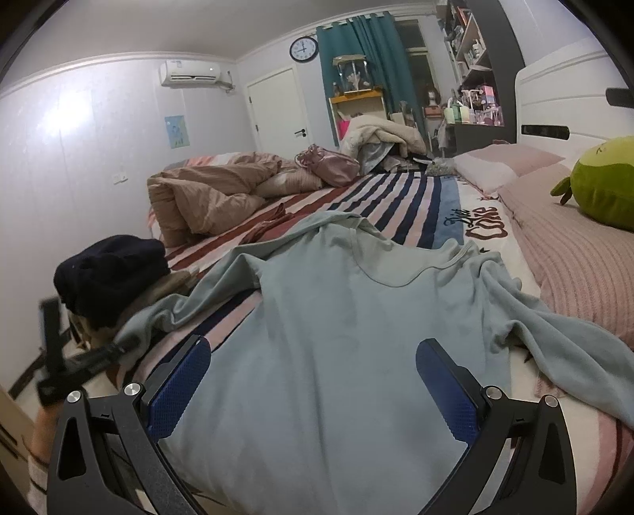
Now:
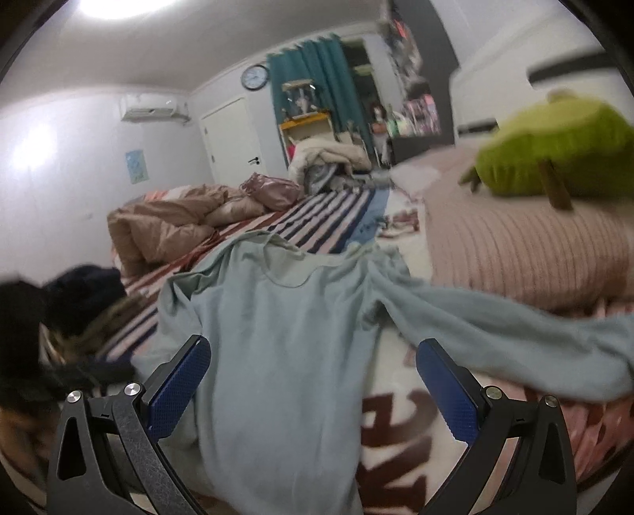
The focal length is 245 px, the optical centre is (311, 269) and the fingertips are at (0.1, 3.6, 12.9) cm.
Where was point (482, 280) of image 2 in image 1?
[602, 316]
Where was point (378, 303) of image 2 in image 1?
[514, 326]
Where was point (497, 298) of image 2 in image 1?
[612, 336]
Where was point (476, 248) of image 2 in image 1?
[596, 280]
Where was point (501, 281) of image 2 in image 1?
[614, 319]
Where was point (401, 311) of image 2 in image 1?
[533, 337]
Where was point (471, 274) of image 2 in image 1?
[594, 309]
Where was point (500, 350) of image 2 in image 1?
[611, 386]
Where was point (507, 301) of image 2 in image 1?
[619, 341]
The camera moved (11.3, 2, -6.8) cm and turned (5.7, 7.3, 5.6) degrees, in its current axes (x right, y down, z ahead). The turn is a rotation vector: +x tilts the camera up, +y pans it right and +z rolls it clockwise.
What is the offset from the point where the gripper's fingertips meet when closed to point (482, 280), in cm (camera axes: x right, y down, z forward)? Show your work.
In image 1: (602, 316)
Lens distortion: too large to triangulate
Estimated depth ≈ 20.4 cm
Right of the camera ≈ 17.3 cm
Down from the camera ≈ 1.1 cm
Offset = (right, down, depth) - fingertips = (17.3, 1.1, 20.4) - (0.1, 3.6, 12.9) = (17.2, -2.5, 7.5) cm
Would closing now pinch that exact spot? no
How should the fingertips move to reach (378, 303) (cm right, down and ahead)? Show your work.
In image 1: (514, 326)
Lens distortion: too large to triangulate
Estimated depth ≈ 27.0 cm
Right of the camera ≈ 7.6 cm
Down from the camera ≈ 3.9 cm
Offset = (right, down, depth) - fingertips = (7.6, 3.9, 27.0) - (0.1, 3.6, 12.9) = (7.5, 0.3, 14.1) cm
Would closing now pinch that exact spot? no
